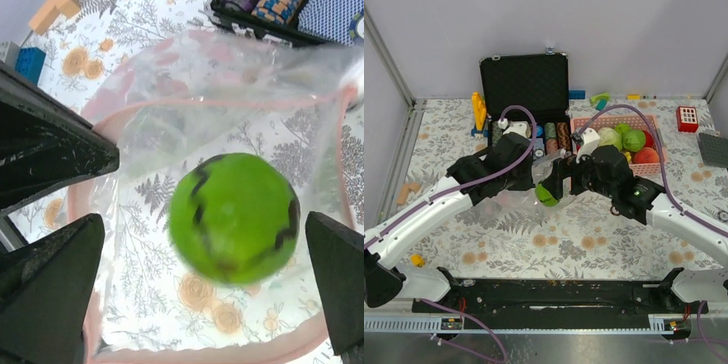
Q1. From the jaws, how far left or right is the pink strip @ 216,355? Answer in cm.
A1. right: 1.1 cm

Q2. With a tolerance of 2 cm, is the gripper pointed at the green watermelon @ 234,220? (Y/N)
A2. N

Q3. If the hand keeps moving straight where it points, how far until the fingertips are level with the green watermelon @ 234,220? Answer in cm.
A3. 1.8 cm

